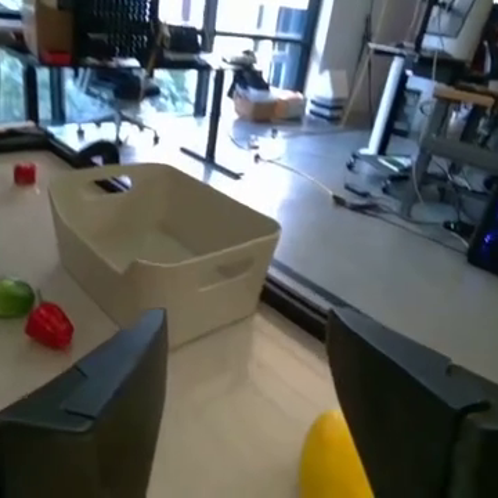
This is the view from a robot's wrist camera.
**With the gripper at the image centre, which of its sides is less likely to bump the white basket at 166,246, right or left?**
Right.

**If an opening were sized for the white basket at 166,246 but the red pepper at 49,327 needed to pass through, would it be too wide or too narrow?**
Too wide.

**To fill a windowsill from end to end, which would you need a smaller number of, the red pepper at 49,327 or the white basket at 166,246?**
The white basket.

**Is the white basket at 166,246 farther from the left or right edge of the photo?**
Right.

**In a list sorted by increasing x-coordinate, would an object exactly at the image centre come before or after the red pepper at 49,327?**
After.

